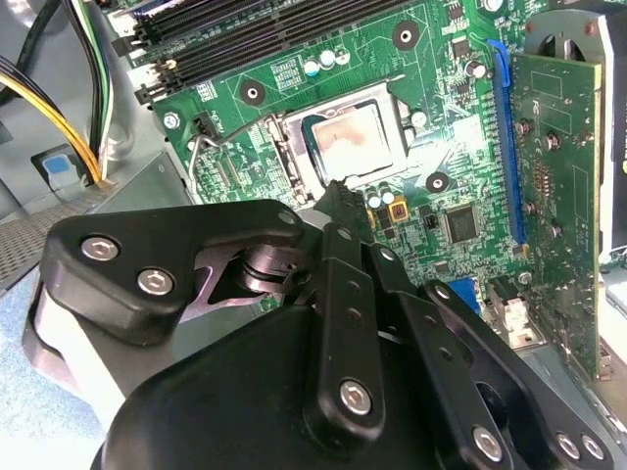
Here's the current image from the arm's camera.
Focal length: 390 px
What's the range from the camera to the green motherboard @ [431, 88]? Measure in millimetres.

185

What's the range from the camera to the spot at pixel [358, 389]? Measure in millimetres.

66

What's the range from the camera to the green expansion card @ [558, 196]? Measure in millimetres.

157

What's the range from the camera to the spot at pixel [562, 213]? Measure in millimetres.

159

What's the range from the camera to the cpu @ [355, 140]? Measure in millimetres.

193

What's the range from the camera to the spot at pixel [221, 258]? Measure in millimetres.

99

